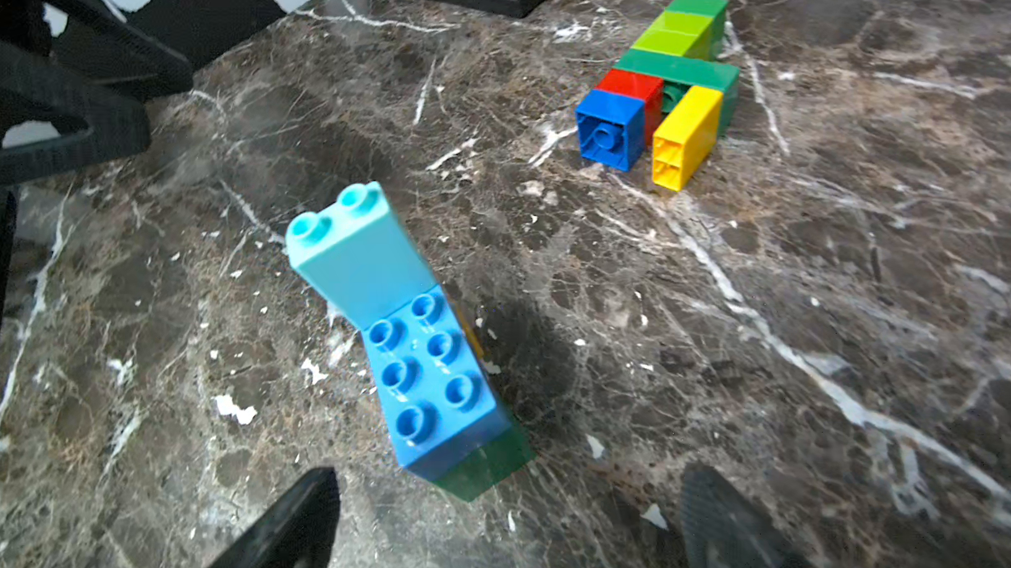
The physical width of the blue brick near (352, 250) comes out to 3 centimetres.
